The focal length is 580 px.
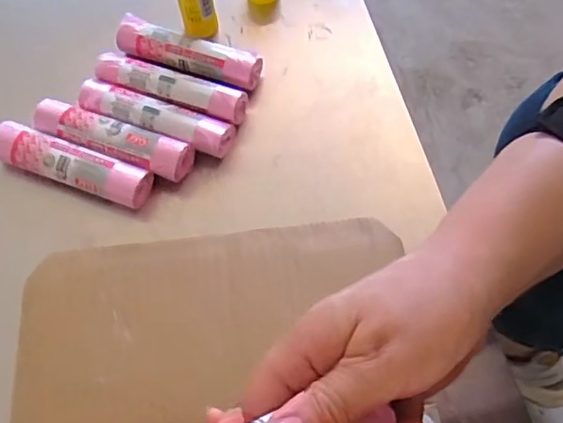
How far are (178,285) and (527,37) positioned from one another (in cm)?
98.4

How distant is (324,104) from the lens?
472 mm

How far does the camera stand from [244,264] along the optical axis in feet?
1.350

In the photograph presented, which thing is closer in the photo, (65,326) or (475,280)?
(475,280)

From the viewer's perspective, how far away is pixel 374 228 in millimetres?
415

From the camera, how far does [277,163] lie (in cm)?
44.8

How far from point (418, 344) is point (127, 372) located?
0.220 m

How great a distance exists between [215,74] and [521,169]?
27.5 cm

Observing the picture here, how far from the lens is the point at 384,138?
453 mm

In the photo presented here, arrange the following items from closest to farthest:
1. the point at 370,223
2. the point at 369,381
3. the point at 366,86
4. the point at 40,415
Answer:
1. the point at 369,381
2. the point at 40,415
3. the point at 370,223
4. the point at 366,86

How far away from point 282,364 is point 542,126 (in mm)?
172

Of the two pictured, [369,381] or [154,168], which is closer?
[369,381]

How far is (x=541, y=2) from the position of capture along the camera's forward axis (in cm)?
117.6

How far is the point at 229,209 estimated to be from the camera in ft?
1.416

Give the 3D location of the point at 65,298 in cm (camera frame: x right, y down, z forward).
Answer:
(-14.2, 5.7, 39.7)

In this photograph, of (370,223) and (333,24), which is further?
(333,24)

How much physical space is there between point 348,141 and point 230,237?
0.120 meters

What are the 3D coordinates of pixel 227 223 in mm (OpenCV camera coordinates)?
(-39, 9, 427)

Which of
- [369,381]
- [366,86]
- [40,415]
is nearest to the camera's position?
[369,381]

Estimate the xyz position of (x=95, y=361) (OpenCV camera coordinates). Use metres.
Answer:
(-0.117, 0.095, 0.381)

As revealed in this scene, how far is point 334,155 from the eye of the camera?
1.473ft

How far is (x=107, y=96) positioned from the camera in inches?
17.85

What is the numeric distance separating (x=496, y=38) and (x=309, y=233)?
891mm
